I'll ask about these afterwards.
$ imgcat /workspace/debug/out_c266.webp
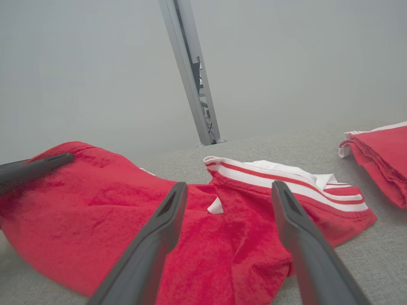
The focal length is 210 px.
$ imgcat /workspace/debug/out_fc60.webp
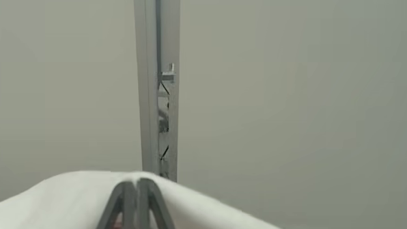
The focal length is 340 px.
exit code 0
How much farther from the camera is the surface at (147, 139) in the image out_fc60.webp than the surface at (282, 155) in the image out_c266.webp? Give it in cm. 34.8 centimetres
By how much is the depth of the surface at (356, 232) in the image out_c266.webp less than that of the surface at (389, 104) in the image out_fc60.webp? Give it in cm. 48.3 centimetres
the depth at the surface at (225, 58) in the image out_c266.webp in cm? About 60.4 centimetres
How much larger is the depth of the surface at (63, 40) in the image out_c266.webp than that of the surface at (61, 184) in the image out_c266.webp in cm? About 35.8 centimetres
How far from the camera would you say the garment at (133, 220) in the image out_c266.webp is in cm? About 20.4 centimetres
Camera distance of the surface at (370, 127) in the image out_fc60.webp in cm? About 65.5 centimetres
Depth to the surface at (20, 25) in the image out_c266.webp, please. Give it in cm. About 58.8 centimetres
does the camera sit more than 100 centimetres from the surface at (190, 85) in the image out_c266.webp No
